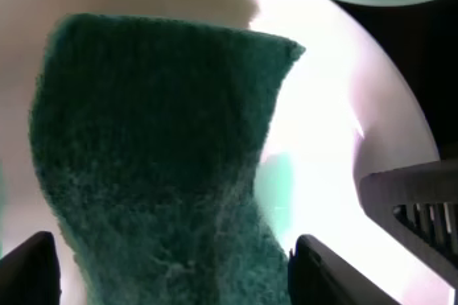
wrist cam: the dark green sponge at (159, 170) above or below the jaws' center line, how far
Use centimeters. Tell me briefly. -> Go 1.6 cm up.
